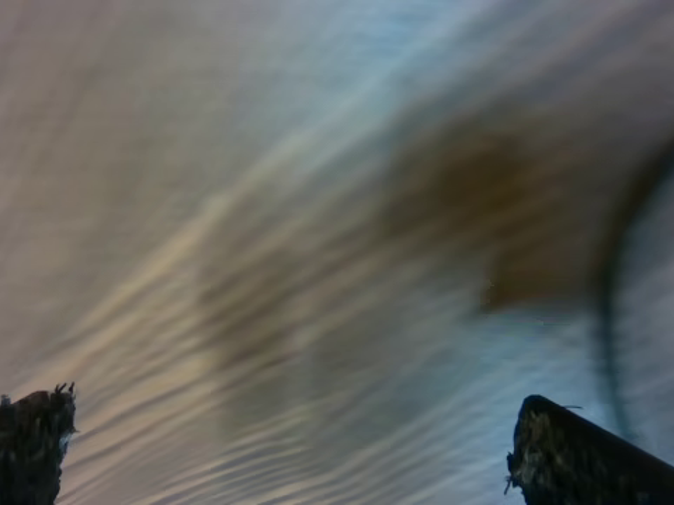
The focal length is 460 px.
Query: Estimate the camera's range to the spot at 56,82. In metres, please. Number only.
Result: 0.136
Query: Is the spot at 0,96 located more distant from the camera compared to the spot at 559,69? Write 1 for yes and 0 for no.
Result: 1
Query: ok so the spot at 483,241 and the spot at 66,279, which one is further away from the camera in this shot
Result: spot at 66,279
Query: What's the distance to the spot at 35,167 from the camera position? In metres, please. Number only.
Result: 0.146
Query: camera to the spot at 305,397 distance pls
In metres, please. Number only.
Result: 0.146
